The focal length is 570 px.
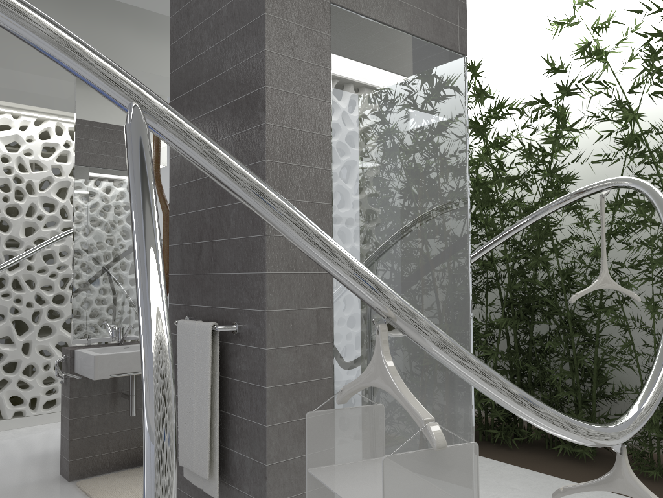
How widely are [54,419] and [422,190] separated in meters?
5.01

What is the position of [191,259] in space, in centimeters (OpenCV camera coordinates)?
(-60, 4, 246)

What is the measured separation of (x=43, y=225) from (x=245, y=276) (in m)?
4.61

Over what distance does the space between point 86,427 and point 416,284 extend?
257cm

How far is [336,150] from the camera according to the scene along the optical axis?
226cm

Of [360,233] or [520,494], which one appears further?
[520,494]

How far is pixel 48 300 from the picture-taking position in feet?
19.3

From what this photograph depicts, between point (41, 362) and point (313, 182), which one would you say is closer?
point (313, 182)

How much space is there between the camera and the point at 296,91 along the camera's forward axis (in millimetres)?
2146

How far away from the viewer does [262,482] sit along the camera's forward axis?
201 cm

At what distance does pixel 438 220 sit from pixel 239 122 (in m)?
1.02

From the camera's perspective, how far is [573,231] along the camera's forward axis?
16.5ft

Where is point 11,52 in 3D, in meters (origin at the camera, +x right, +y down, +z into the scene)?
(-3.00, -1.84, 5.38)

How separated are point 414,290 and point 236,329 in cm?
83

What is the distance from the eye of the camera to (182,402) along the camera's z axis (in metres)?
2.31

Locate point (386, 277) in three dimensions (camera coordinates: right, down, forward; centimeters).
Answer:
(23, 12, 242)

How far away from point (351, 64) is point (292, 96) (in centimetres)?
35

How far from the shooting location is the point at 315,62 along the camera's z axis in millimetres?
2210

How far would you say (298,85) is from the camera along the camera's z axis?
7.06 feet

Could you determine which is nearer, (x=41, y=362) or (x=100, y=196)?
(x=100, y=196)

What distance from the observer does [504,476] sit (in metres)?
4.19

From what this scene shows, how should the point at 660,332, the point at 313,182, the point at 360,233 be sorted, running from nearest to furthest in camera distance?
the point at 313,182 → the point at 360,233 → the point at 660,332

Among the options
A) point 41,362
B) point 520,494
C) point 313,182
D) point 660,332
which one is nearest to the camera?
point 313,182
